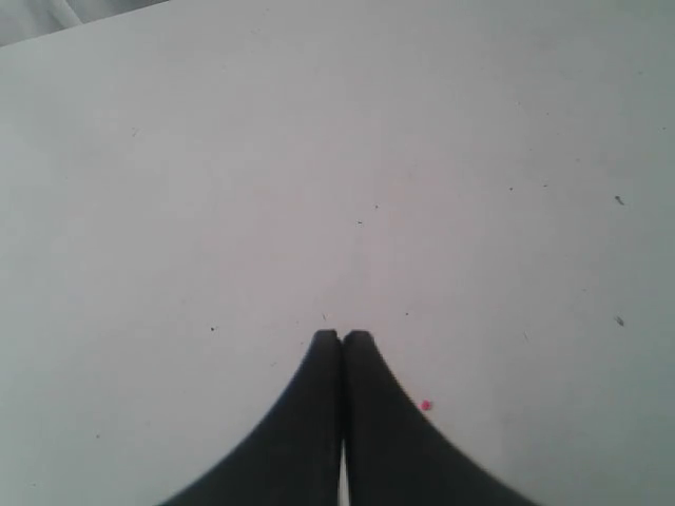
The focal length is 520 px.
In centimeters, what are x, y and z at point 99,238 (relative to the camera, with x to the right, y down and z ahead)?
(-16.5, 0.6, 36.5)

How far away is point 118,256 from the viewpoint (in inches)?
13.64

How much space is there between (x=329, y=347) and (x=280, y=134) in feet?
1.026

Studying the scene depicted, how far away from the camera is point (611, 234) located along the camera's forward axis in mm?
263

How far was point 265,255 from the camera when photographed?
31.3 cm

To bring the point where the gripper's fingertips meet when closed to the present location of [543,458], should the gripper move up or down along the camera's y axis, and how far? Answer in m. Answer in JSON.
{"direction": "down", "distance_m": 0.055}

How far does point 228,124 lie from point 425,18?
0.202m

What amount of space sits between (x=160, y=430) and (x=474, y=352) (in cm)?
15.2

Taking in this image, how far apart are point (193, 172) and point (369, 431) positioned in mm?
343

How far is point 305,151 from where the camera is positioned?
0.376m

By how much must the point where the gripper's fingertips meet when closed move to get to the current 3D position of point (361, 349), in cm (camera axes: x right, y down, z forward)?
(0.3, -0.8, -1.6)

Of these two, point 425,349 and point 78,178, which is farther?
point 78,178

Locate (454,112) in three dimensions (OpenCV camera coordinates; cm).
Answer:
(8.3, -8.2, 36.4)

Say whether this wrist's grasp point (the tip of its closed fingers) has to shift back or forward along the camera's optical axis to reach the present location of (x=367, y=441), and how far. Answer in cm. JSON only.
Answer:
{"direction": "back", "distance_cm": 4.6}

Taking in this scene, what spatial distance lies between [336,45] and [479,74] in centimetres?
14.8

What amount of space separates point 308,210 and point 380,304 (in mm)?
91

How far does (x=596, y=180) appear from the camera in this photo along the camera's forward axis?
289 mm

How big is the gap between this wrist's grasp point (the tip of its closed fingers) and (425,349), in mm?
132

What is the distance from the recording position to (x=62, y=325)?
0.315 metres

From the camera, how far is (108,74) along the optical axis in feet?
1.842

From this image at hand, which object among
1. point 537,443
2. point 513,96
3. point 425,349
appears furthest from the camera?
point 513,96

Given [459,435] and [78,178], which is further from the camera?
[78,178]

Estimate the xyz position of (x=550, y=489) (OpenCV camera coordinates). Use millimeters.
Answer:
(78, 95, 192)

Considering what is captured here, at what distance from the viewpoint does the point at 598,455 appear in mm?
196

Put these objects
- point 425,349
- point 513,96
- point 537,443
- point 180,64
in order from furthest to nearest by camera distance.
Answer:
point 180,64, point 513,96, point 425,349, point 537,443

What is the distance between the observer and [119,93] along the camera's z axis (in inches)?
20.59
